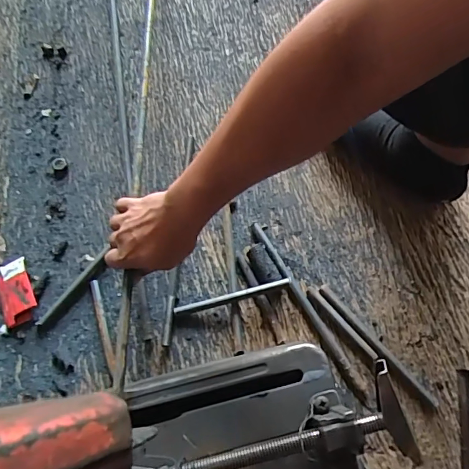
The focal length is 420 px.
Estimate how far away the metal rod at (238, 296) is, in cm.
54.0
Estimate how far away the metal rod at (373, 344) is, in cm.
53.9
